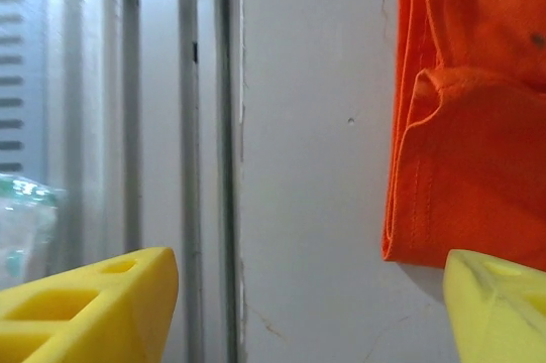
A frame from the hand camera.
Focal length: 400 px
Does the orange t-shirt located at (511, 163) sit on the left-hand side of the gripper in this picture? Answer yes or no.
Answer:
no
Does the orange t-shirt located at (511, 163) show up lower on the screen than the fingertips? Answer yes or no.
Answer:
No.
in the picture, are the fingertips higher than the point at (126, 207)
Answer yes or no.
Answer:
No.
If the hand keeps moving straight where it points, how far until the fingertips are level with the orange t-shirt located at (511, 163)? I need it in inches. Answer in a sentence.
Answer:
Along where the gripper points, the separation between its tips and the orange t-shirt located at (511, 163) is 2.9 in.
